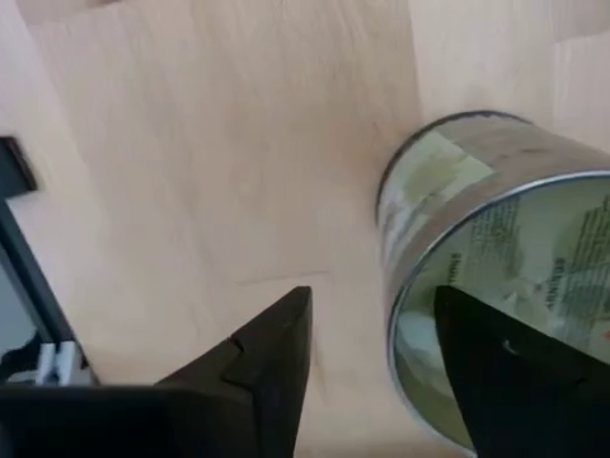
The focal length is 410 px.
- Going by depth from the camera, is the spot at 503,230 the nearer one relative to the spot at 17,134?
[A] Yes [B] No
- [A] Yes
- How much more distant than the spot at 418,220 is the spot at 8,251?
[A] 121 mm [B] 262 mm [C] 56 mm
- [A] 121 mm
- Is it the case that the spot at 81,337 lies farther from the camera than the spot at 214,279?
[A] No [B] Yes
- [B] Yes
